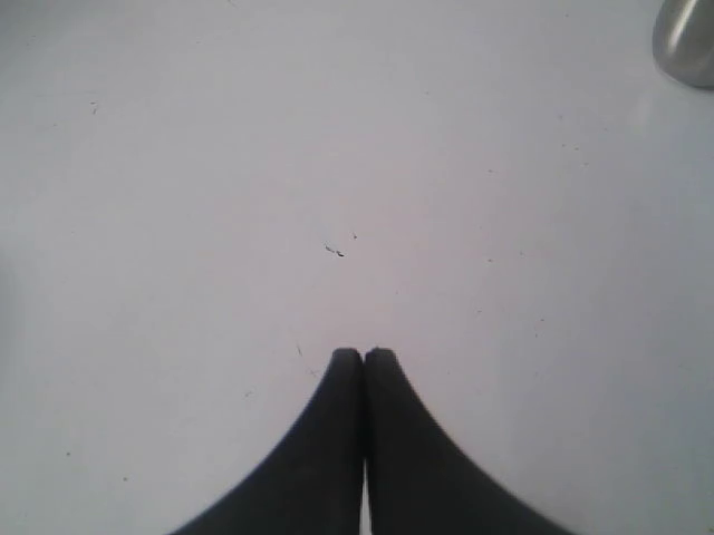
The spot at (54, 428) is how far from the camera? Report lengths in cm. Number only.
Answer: 29.4
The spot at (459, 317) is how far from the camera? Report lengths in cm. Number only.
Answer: 31.0
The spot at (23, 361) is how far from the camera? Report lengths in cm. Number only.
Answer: 32.1
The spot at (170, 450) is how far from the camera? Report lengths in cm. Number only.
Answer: 28.1
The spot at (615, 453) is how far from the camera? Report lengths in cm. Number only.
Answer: 25.9
